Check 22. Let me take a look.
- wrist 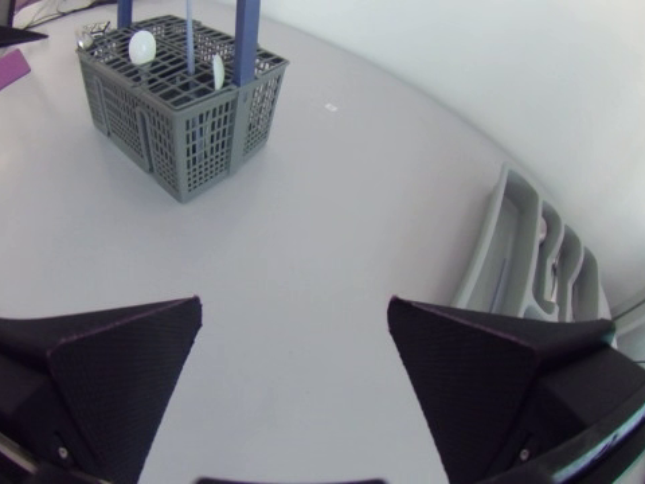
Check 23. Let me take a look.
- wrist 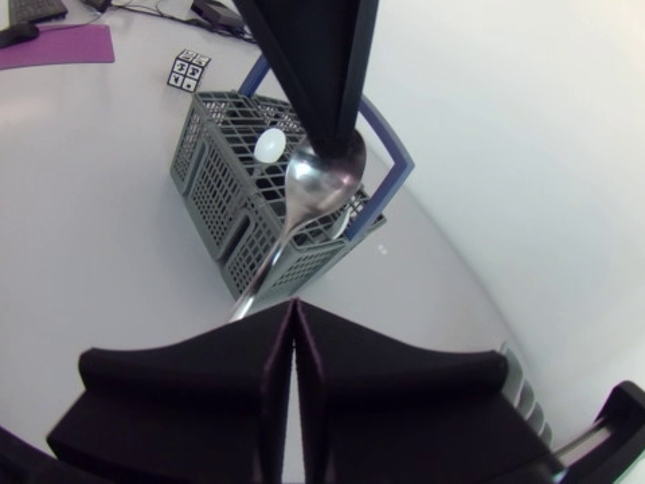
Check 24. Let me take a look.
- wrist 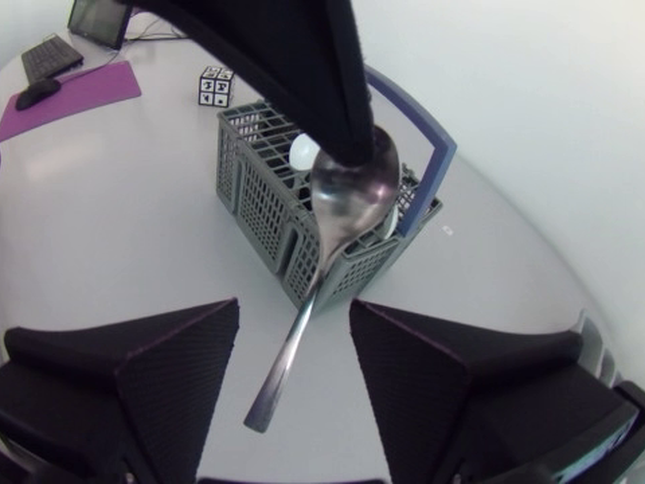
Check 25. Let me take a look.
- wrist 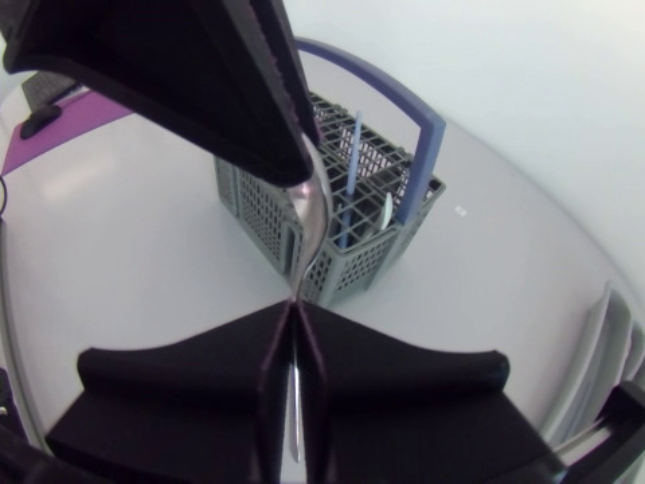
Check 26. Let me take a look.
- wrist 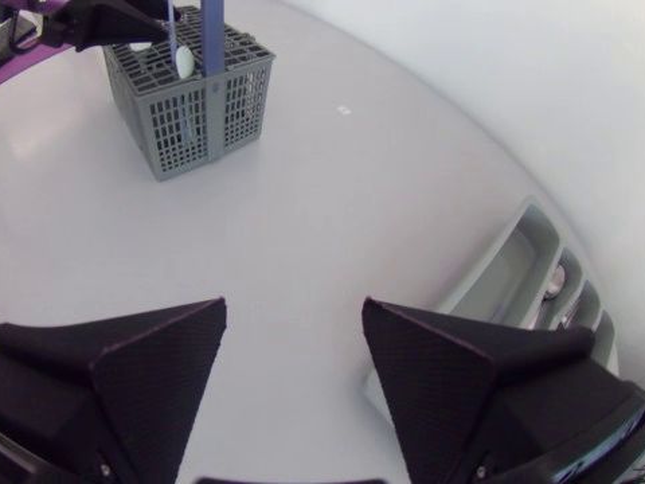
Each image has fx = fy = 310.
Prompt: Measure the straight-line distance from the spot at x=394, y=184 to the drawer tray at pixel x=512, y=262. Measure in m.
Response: 0.202 m.

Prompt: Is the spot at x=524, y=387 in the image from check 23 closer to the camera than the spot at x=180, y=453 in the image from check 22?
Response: Nope.

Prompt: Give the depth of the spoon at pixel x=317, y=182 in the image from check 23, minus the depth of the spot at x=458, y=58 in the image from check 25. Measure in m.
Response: -0.435 m.

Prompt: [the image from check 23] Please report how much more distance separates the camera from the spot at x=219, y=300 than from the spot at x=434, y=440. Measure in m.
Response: 0.265 m.

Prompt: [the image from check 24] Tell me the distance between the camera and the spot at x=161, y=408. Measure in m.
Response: 0.060 m.

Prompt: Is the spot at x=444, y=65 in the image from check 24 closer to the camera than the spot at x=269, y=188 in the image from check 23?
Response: Nope.

